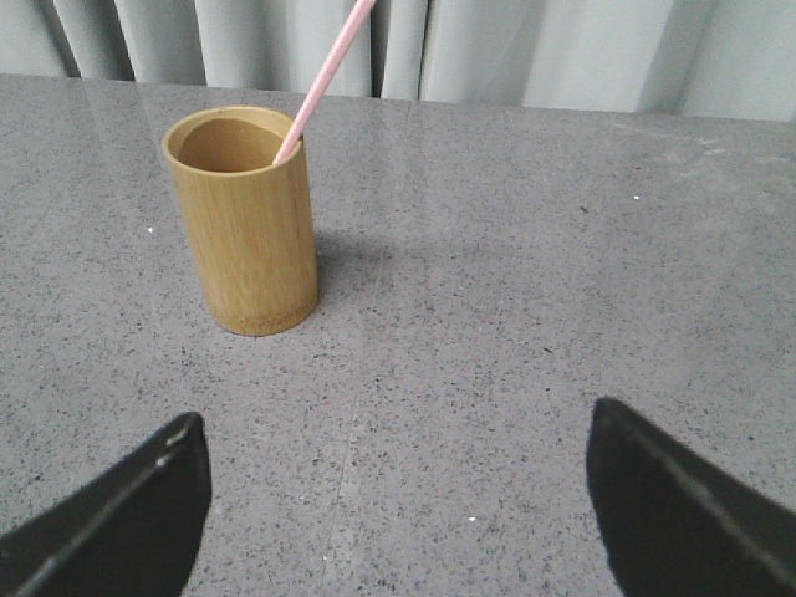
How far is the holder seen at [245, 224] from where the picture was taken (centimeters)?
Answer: Looks like 35.0 centimeters.
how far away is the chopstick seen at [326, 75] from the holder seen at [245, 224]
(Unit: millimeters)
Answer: About 94 millimeters apart.
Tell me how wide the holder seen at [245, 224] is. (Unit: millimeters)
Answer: Somewhere near 77 millimeters.
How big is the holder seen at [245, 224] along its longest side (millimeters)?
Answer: My estimate is 148 millimeters.
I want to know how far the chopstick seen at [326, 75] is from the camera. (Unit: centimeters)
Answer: It's 33.2 centimeters away.
